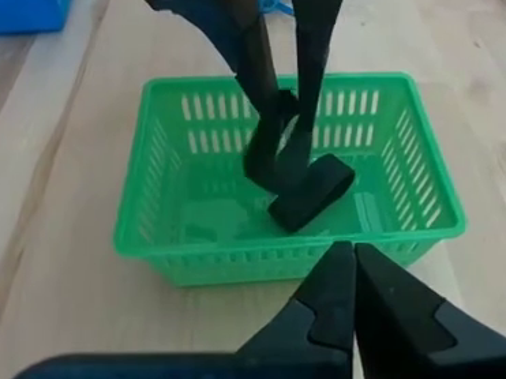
Moving the green basket at x=195, y=225 over to the blue basket at x=4, y=10 requires a horizontal shift in the frame to the left.
In this shot, the vertical image direction of the green basket at x=195, y=225 with respect to the blue basket at x=4, y=10 is down.
